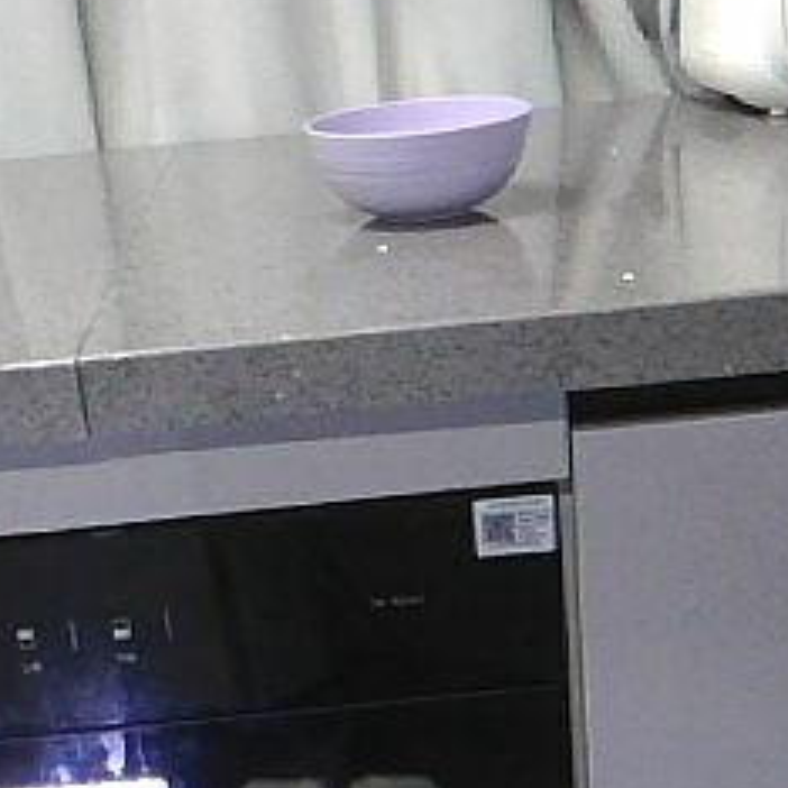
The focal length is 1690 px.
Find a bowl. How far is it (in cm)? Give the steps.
Pixel: (422, 159)
Endpoints: (323, 170), (520, 148)
Size in pixels = sqrt((520 - 323)^2 + (170 - 148)^2) = 198 px
Physical size ≈ 11.3 cm
Depth = focal length * physical size / size in pixels = 1690 * 11.3 / 198 = 96.4 cm
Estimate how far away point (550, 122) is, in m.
1.30
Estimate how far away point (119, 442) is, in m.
0.81
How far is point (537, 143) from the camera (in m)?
1.22
